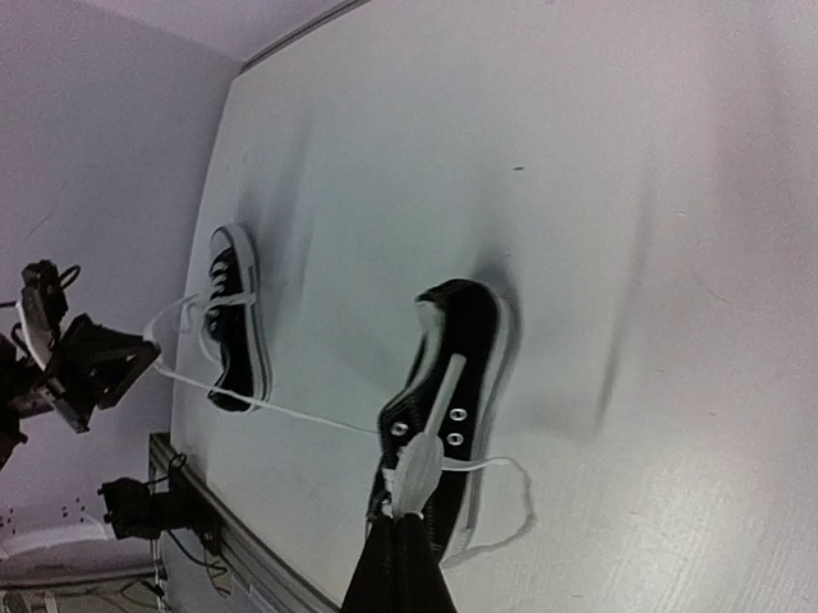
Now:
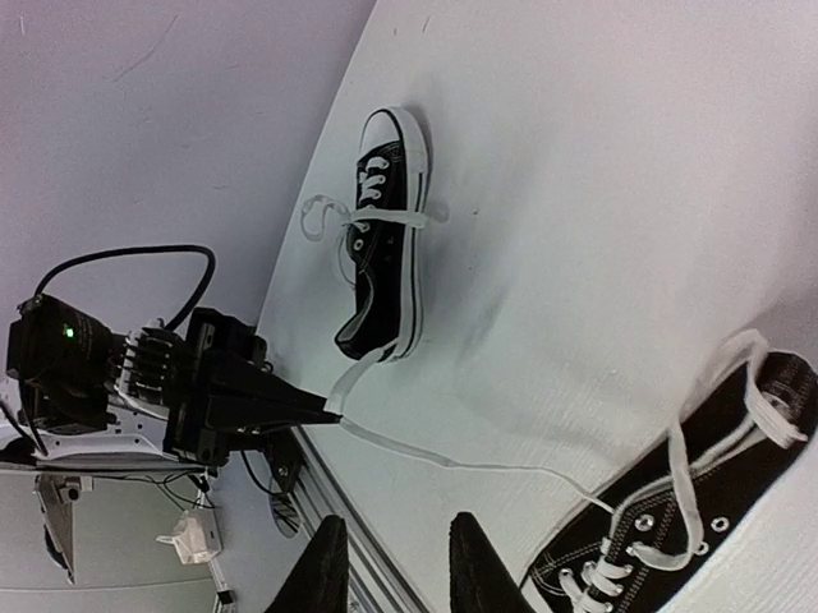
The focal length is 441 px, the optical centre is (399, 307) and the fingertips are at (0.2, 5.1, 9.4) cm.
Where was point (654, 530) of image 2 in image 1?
[411, 431]
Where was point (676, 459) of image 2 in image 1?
[416, 372]
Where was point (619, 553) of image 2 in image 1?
[391, 458]
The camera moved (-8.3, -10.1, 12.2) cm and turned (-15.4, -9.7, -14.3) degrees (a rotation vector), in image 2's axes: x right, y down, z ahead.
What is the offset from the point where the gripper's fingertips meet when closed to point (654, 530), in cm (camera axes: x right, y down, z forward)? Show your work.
Same point in image 1: (411, 431)
Lens distortion: too large to triangulate
Estimated depth ≈ 17.9 cm
Right of the camera ≈ 13.0 cm
Down from the camera ≈ 11.4 cm
From the fingertips = (right, down, depth) - fingertips = (13.0, 11.4, 17.9) - (0.2, 5.1, 9.4) = (12.8, 6.3, 8.5) cm
Would closing now pinch that exact spot? no
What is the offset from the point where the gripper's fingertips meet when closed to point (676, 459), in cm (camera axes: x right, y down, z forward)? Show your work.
Same point in image 1: (416, 372)
Lens distortion: too large to triangulate
Estimated depth ≈ 17.9 cm
Right of the camera ≈ 13.6 cm
Down from the camera ≈ 7.5 cm
From the fingertips = (right, down, depth) - fingertips = (13.6, 7.5, 17.9) - (0.2, 5.1, 9.4) = (13.4, 2.4, 8.5) cm
Would closing now pinch that exact spot? no
